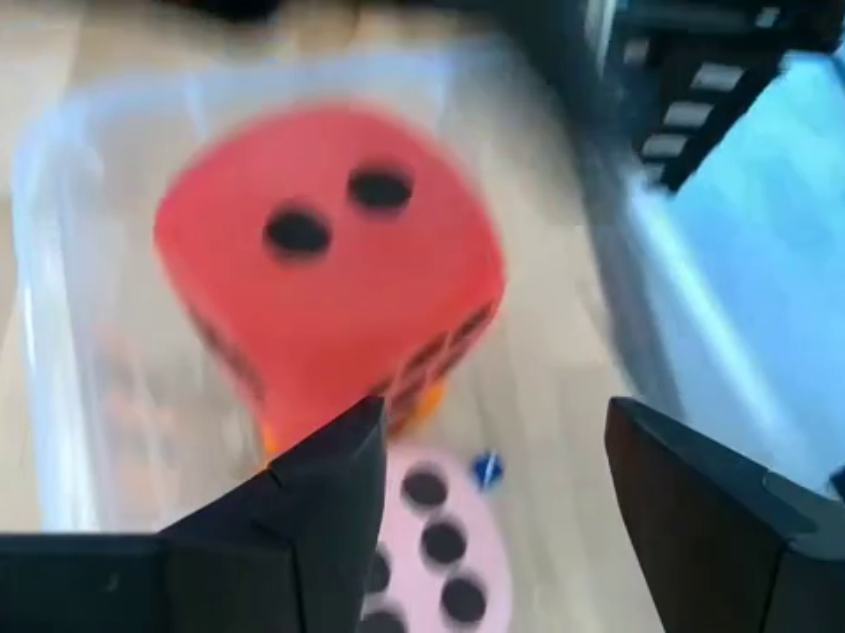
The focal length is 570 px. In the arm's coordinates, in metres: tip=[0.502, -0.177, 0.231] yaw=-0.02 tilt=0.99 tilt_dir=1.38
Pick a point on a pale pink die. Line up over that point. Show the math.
Pale pink die: at (440, 584)
Spot straight below the gripper: (394, 551)
Offset right in the image ≈ 0.017 m
Offset up in the image ≈ -0.010 m
Image right, in the arm's axes = (cos(yaw), sin(yaw)) = (cos(-0.02), sin(-0.02)) = (1.000, -0.020)
Image up, in the arm's axes = (-sin(yaw), cos(yaw)) = (0.020, 1.000)
Move = offset right · image right + offset up · image up = 0.017 · (1.000, -0.020) + (-0.010) · (0.020, 1.000) = (0.017, -0.010) m
Goal = tip + move = (0.502, -0.177) + (0.017, -0.010) = (0.519, -0.187) m
Length of the move = √(0.017² + (-0.010)²) = 0.01972 m
Lined up before moving (within 0.02 m)? 0.01972 < 0.02, so yes
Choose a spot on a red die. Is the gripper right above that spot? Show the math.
Red die: at (325, 240)
Spot straight below the gripper: (394, 551)
Offset right in the image ≈ -0.036 m
Offset up in the image ≈ 0.055 m
Image right, in the arm's axes = (cos(yaw), sin(yaw)) = (cos(-0.02), sin(-0.02)) = (1.000, -0.020)
Image up, in the arm's axes = (-sin(yaw), cos(yaw)) = (0.020, 1.000)
Move = offset right · image right + offset up · image up = -0.036 · (1.000, -0.020) + 0.055 · (0.020, 1.000) = (-0.035, 0.056) m
Goal = tip + move = (0.502, -0.177) + (-0.035, 0.056) = (0.467, -0.121) m
Length of the move = √((-0.035)² + 0.056²) = 0.066 m
Lined up (within 0.02 m)? 0.066 ≥ 0.02, so no
